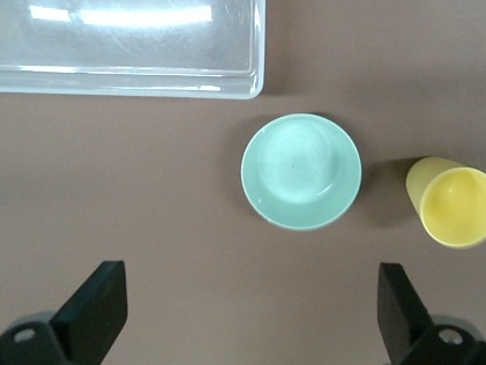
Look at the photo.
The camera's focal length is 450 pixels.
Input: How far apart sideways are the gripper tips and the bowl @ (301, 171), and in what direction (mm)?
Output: 34 millimetres right
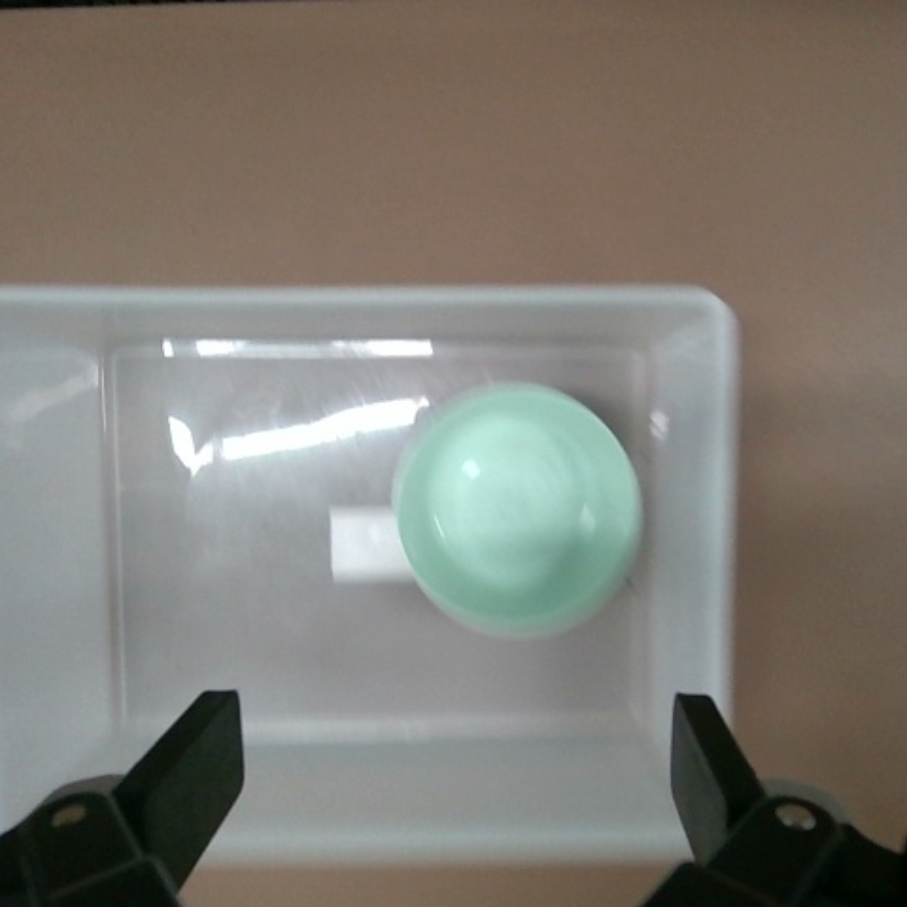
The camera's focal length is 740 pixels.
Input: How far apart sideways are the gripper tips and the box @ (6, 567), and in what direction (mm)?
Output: 210 millimetres left
